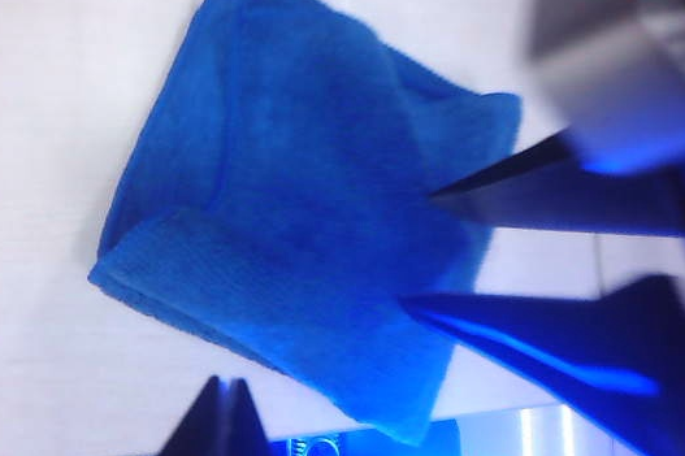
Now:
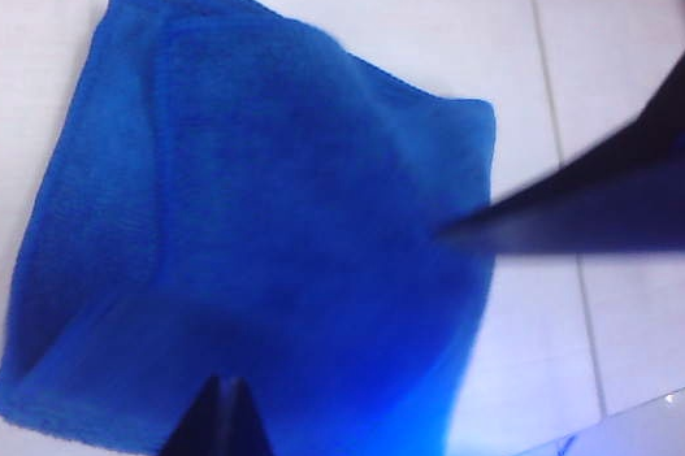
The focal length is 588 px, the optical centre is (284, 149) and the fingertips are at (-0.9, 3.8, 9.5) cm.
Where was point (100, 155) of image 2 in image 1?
[188, 109]
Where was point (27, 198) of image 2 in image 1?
[133, 135]
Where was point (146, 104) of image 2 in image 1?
[223, 74]
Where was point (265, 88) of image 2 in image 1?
[310, 67]
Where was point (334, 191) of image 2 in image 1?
[353, 155]
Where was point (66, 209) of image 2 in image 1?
[160, 146]
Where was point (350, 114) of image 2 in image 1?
[373, 93]
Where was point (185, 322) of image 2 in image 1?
[222, 240]
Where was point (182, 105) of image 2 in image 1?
[246, 76]
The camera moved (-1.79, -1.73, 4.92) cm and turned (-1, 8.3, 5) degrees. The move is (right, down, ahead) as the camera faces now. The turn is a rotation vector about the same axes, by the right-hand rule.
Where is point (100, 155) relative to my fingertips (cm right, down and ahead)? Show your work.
Match in image 1: (188, 109)
Lens distortion: small
Corrected for the turn = (188, 109) rotated by (1, -8.3, -5) degrees = (94, 110)
Disparity in y = 110 - 155 = -45 px
Pixels from centre = 110 - 149 = -39 px
Depth = (focal length * move down - pixels from centre * move ahead) / disparity = (588 * (-1.73) - (-39) * 4.92) / (-45) = (-1017.24 - (-191.88)) / (-45) = -825.36 / (-45) = 18.3 cm
Right of the camera = (x - centre x) * depth / focal length = (100 - 284) * 18.3 / 588 = -5.7 cm
Down from the camera = (y - centre y) * depth / focal length = (155 - 149) * 18.3 / 588 = 0.2 cm
From the fingertips = (right, down, depth) - fingertips = (-5.7, 0.2, 18.3) - (-0.9, 3.8, 9.5) = (-4.8, -3.6, 8.8) cm
Would closing now pinch that exact spot? no
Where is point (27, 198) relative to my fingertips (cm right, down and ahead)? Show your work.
Match in image 1: (133, 135)
Lens distortion: small
Corrected for the turn = (133, 135) rotated by (1, -8.3, -5) degrees = (37, 141)
Disparity in y = 141 - 198 = -57 px
Pixels from centre = 141 - 149 = -8 px
Depth = (focal length * move down - pixels from centre * move ahead) / disparity = (588 * (-1.73) - (-8) * 4.92) / (-57) = (-1017.24 - (-39.36)) / (-57) = -977.88 / (-57) = 17.2 cm
Right of the camera = (x - centre x) * depth / focal length = (27 - 284) * 17.2 / 588 = -7.5 cm
Down from the camera = (y - centre y) * depth / focal length = (198 - 149) * 17.2 / 588 = 1.4 cm
From the fingertips = (right, down, depth) - fingertips = (-7.5, 1.4, 17.2) - (-0.9, 3.8, 9.5) = (-6.6, -2.4, 7.7) cm
Would closing now pinch that exact spot? no
